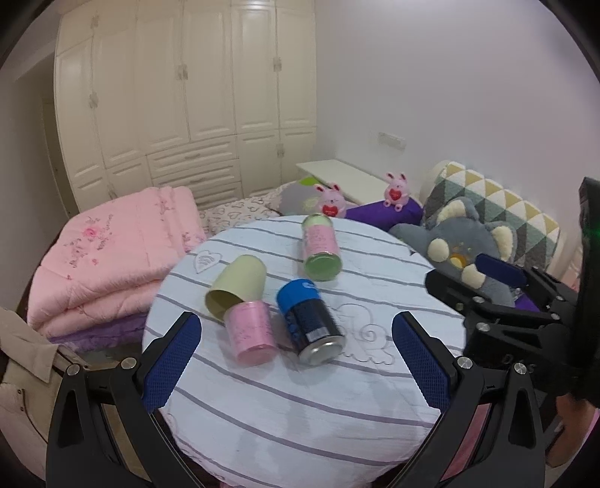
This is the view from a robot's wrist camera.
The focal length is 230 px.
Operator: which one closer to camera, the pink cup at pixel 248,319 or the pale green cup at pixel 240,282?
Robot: The pink cup, it seems.
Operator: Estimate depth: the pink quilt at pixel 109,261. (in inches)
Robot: Close to 26.8 in.
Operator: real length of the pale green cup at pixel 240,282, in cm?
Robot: It's about 11.8 cm long.
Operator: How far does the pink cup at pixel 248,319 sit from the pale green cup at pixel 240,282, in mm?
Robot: Around 63 mm, point to point.
